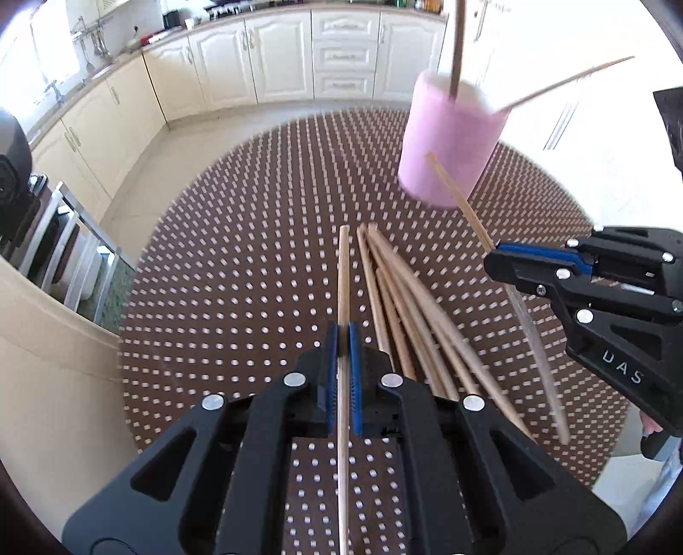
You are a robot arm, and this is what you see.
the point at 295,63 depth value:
1.29 metres
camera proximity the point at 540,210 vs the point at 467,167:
the point at 467,167
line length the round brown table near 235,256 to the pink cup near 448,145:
0.20 metres
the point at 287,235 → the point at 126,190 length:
1.67 metres
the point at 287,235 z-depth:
0.22 metres
